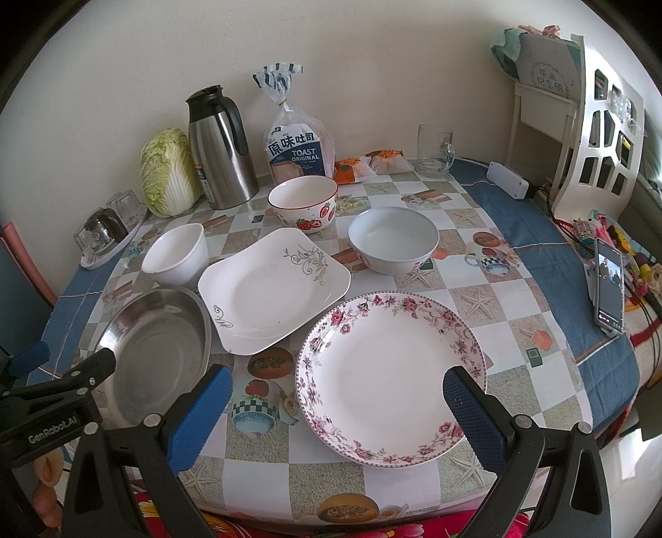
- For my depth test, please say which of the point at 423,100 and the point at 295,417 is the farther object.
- the point at 423,100
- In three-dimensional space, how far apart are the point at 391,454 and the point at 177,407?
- 0.179 m
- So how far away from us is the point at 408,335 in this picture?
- 0.265 m
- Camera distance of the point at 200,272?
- 0.350 m
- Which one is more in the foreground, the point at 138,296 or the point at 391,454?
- the point at 391,454
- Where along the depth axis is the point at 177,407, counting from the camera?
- 0.069 m
